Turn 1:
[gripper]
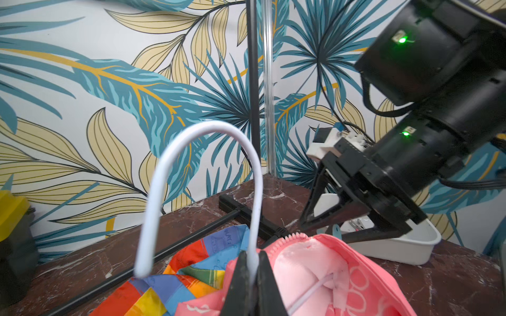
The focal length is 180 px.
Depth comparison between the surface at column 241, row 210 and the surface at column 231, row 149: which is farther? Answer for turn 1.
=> the surface at column 231, row 149
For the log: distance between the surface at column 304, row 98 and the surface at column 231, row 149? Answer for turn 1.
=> 0.368 m
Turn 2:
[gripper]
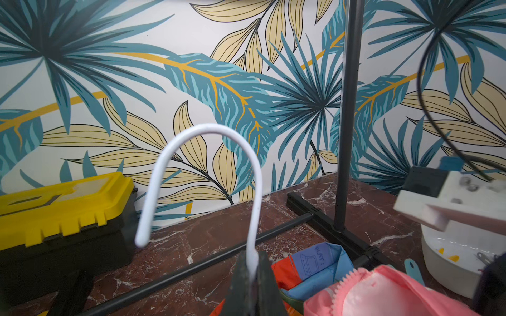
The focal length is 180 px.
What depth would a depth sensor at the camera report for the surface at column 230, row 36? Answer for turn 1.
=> 0.709 m
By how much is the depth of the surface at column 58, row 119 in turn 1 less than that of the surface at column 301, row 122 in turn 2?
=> 0.261 m
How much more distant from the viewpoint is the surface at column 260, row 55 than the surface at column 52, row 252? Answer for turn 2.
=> 0.243 m
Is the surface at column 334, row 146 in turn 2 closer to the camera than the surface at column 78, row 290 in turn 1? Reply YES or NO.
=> NO
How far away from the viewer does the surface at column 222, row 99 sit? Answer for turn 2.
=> 0.574 m
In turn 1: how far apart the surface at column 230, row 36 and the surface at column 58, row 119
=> 0.603 m
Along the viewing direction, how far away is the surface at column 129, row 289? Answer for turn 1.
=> 0.209 m
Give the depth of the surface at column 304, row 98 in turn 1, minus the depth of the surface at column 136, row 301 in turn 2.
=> 0.399 m
